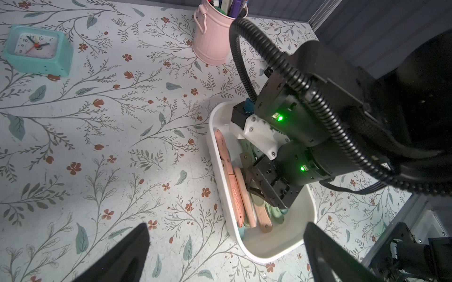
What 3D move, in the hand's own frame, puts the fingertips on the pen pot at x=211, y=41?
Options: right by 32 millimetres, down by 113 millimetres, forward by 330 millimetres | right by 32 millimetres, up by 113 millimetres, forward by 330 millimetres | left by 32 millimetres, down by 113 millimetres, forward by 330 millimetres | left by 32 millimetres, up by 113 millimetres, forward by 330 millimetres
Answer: left by 32 millimetres, up by 113 millimetres, forward by 330 millimetres
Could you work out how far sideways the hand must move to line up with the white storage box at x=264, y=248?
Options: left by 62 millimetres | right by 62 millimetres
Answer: right by 62 millimetres
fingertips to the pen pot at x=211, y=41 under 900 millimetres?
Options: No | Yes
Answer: Yes
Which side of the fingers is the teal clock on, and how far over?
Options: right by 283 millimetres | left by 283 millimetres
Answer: left by 283 millimetres
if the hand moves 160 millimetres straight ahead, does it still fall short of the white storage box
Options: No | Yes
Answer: No
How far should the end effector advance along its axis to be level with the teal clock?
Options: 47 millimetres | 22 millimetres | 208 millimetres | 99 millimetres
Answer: 208 millimetres
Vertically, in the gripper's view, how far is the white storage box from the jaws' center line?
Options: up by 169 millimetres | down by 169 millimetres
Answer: down by 169 millimetres
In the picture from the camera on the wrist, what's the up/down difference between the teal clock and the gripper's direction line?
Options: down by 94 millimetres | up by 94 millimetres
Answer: up by 94 millimetres
